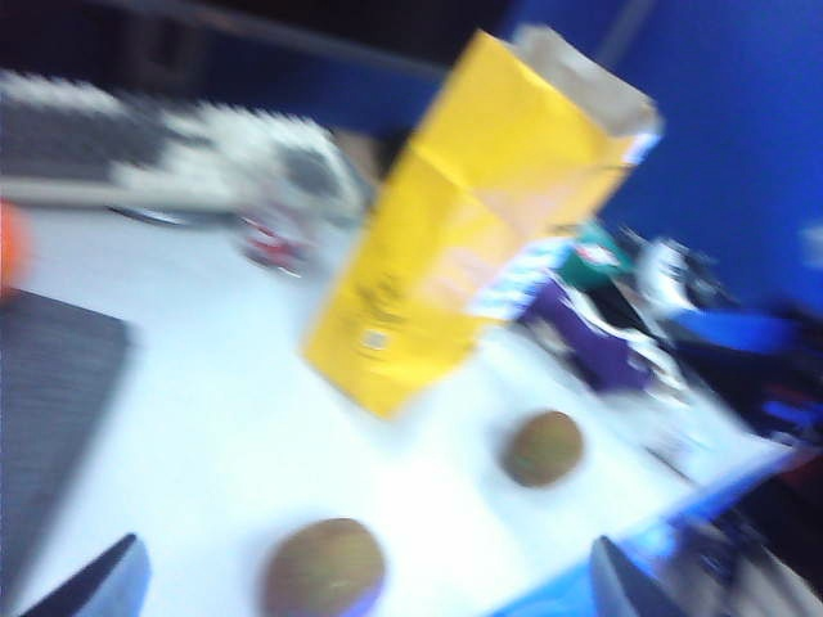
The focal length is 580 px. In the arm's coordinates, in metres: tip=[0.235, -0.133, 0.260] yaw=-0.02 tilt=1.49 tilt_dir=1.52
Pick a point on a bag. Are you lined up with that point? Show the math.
Bag: pixel (476, 219)
Going straight down, the gripper lands: below the image
Offset right in the image: about 0.061 m
Offset up in the image: about 0.268 m
Image right, in the arm's axes = (cos(yaw), sin(yaw)) = (cos(-0.02), sin(-0.02)) = (1.000, -0.020)
Image up, in the arm's axes = (-sin(yaw), cos(yaw)) = (0.020, 1.000)
Move = offset right * image right + offset up * image up = 0.061 * (1.000, -0.020) + 0.268 * (0.020, 1.000) = (0.066, 0.267) m
New position = tip + move = (0.235, -0.133) + (0.066, 0.267) = (0.301, 0.134) m
Distance to move = sqrt(0.066^2 + 0.267^2) = 0.275 m
Lined up (within 0.02 m)? 0.275 >= 0.02, so no
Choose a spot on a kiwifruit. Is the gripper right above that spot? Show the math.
Kiwifruit: pixel (540, 447)
Going straight down, the gripper lands: below the image
Offset right in the image: about 0.182 m
Offset up in the image: about 0.259 m
Image right, in the arm's axes = (cos(yaw), sin(yaw)) = (cos(-0.02), sin(-0.02)) = (1.000, -0.020)
Image up, in the arm's axes = (-sin(yaw), cos(yaw)) = (0.020, 1.000)
Move = offset right * image right + offset up * image up = 0.182 * (1.000, -0.020) + 0.259 * (0.020, 1.000) = (0.187, 0.255) m
New position = tip + move = (0.235, -0.133) + (0.187, 0.255) = (0.422, 0.122) m
Distance to move = sqrt(0.187^2 + 0.255^2) = 0.316 m
Lined up (within 0.02 m)? 0.316 >= 0.02, so no
